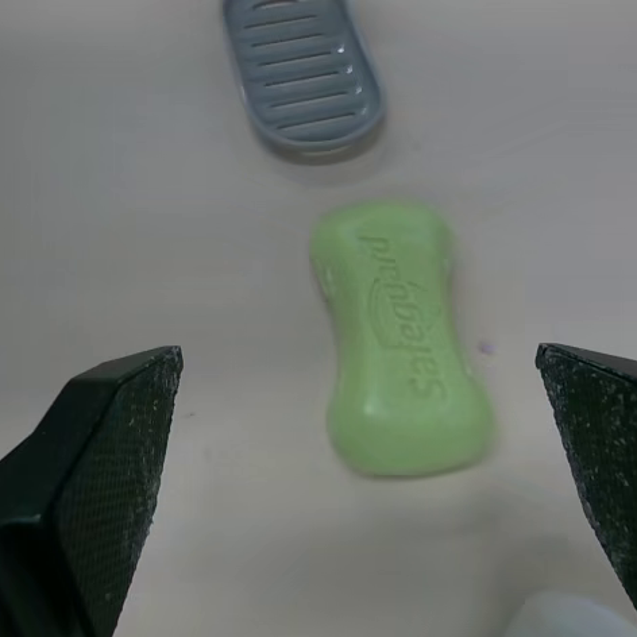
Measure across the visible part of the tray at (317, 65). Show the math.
Actual size ≈ 5.4 cm
Endpoints: (244, 89), (365, 51)
Size in pixels = √((365 − 244)² + (89 − 51)²) = 127 px
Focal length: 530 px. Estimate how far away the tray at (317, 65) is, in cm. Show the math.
Depth = focal length × actual size / size in pixels = 530 × 5.4 / 127 = 22.5 cm
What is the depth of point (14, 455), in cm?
6.2
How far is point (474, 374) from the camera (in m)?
0.162
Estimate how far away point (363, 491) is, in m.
0.151
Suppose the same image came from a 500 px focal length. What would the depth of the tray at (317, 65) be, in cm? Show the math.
Depth = focal length × actual size / size in pixels = 500 × 5.4 / 127 = 21.3 cm
